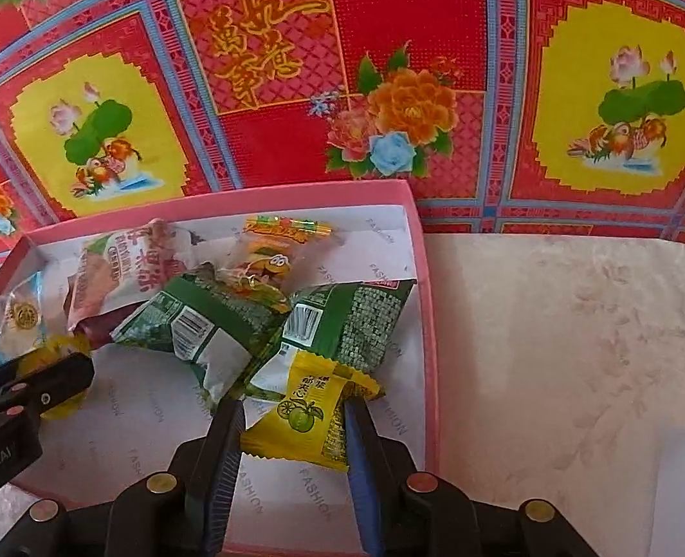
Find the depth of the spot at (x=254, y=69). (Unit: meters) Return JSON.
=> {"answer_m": 0.159}
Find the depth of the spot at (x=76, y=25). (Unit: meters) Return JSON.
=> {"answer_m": 0.129}
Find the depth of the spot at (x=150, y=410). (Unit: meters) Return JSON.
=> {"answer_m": 0.160}
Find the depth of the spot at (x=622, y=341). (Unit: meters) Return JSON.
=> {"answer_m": 0.155}
